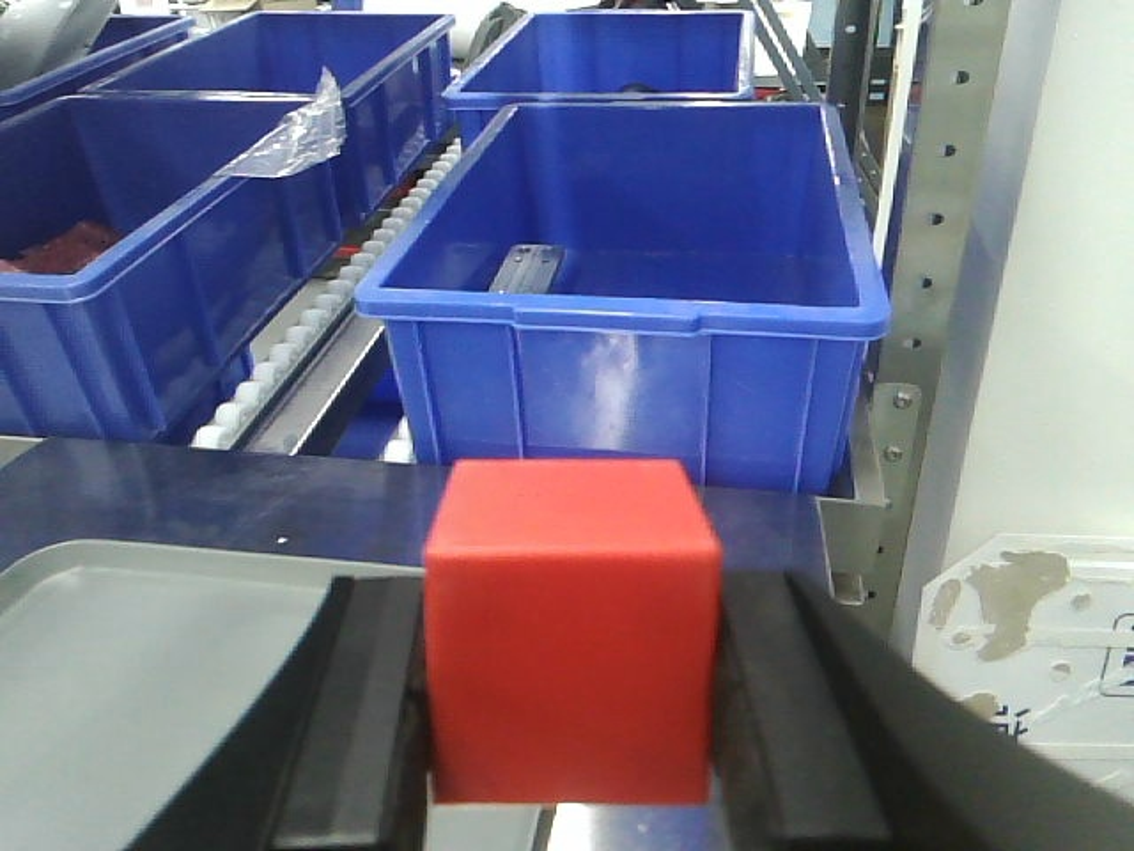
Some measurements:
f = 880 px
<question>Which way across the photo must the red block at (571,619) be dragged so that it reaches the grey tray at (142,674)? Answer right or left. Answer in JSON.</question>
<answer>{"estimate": "left"}</answer>
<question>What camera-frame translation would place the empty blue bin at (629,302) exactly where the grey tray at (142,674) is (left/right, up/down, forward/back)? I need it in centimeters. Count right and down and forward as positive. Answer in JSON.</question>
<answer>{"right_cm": -25.5, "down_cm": 20.0, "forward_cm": -10.1}</answer>
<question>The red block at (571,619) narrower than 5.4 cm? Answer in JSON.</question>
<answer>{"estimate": true}</answer>
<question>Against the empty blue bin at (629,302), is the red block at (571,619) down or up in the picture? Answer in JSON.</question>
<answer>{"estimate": "down"}</answer>
